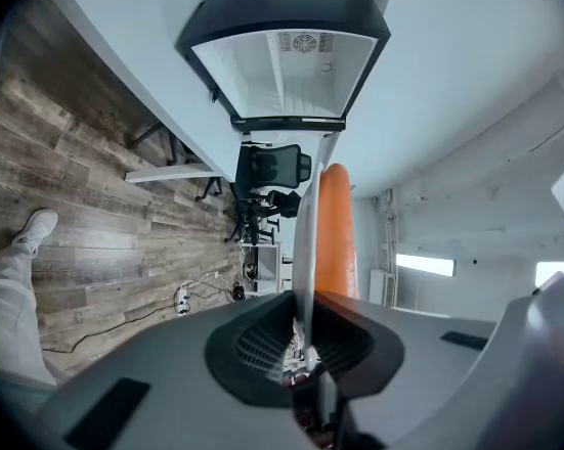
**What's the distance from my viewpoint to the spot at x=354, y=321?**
around 6.4 centimetres

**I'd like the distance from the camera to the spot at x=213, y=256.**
around 186.5 centimetres

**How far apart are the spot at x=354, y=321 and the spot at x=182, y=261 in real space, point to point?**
around 159.8 centimetres

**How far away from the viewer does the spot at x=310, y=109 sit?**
around 51.7 centimetres

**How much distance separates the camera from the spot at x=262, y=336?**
around 7.6 centimetres

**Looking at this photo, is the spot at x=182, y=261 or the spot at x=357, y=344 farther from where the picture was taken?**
the spot at x=182, y=261

